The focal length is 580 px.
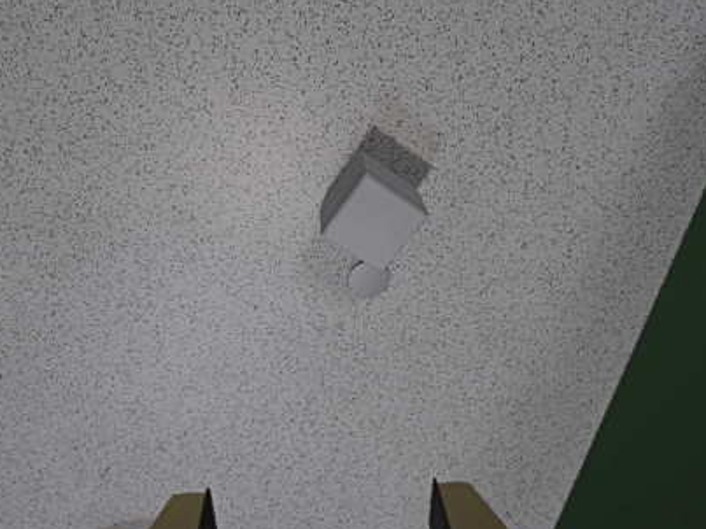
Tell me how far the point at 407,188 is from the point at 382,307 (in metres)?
0.079

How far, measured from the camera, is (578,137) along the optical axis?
30.1cm

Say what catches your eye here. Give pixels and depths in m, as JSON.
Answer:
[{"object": "block", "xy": [372, 212], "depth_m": 0.273}, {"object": "coin", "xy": [367, 281], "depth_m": 0.329}]

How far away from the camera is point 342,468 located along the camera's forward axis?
15.72 inches

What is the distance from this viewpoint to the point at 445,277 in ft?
1.094

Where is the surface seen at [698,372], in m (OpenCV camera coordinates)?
(0.716, 0.227, 1.242)

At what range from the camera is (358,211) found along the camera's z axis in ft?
0.891

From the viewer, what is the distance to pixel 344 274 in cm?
32.8

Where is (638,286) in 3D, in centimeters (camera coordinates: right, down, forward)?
(16.4, 1.3, 34.5)

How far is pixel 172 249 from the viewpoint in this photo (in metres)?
0.314

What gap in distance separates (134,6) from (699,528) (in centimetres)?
174.9

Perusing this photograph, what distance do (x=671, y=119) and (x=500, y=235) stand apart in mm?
97

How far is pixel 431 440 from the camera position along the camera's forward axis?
39.2 cm

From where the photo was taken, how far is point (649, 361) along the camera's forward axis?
1.221 m
